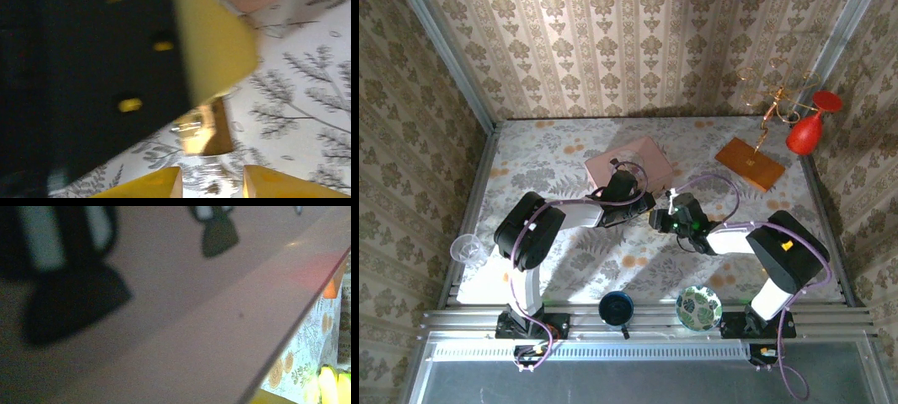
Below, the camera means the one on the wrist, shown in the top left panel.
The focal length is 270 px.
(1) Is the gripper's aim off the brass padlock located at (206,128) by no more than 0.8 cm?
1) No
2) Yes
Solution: 1) No
